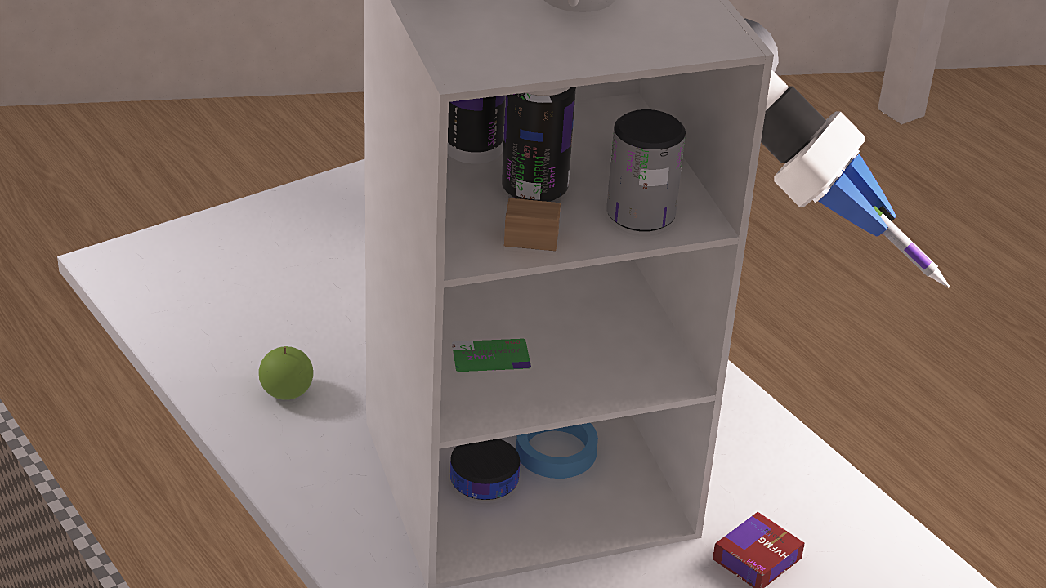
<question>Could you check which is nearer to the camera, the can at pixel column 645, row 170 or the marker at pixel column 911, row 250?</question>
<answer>That would be the can.</answer>
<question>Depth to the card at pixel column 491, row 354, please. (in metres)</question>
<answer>Roughly 2.08 m.</answer>
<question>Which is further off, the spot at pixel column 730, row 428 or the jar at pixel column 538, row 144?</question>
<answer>Probably the spot at pixel column 730, row 428.</answer>
